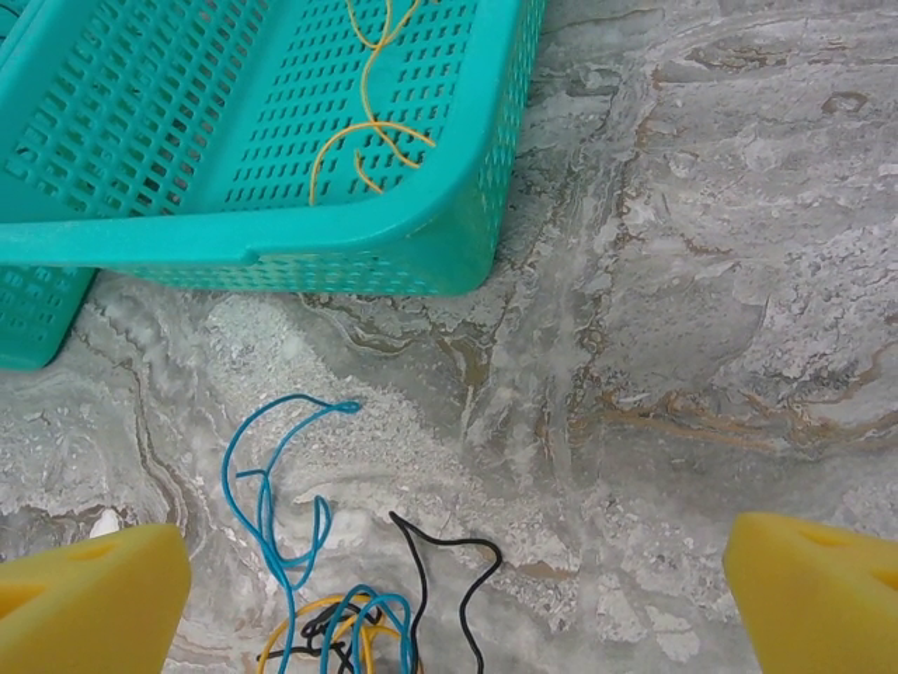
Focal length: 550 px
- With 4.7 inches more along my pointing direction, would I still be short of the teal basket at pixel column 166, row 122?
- Yes
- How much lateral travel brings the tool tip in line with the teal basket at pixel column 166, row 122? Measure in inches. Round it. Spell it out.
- Left: six inches
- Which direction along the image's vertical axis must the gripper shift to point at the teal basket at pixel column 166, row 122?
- Up
